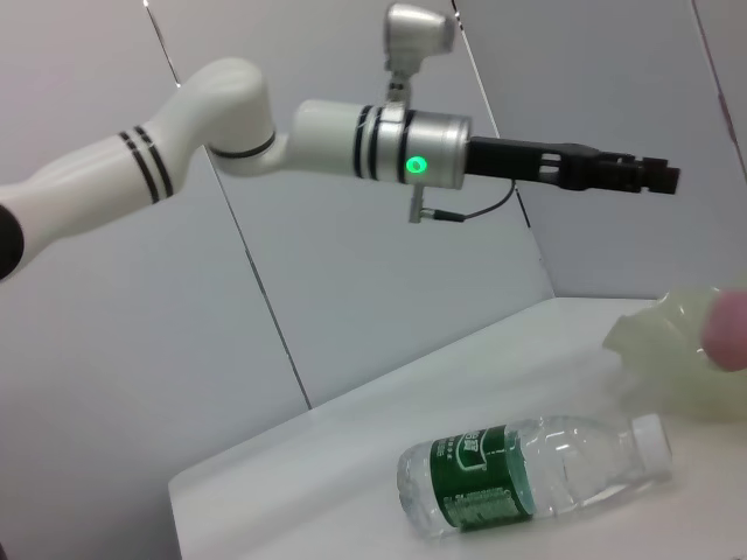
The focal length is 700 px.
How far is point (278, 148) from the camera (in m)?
0.59
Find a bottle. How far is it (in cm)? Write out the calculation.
Location: (530, 476)
Edge pixels: (399, 493), (667, 444)
Apparent size = sqrt((667 - 399)^2 + (493 - 444)^2) = 272 px
Actual size ≈ 18.3 cm
Depth = focal length * actual size / apparent size = 700 * 18.3 / 272 = 47.1 cm
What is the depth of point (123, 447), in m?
0.90
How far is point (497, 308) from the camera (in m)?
1.04
